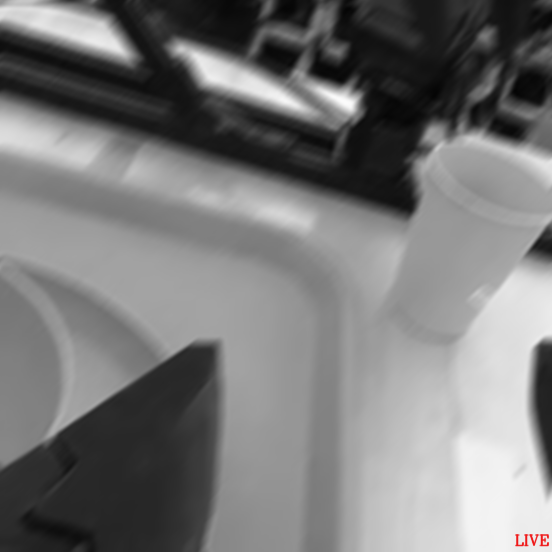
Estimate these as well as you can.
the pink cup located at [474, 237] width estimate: 6.8 cm
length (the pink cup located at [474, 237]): 12.2 cm
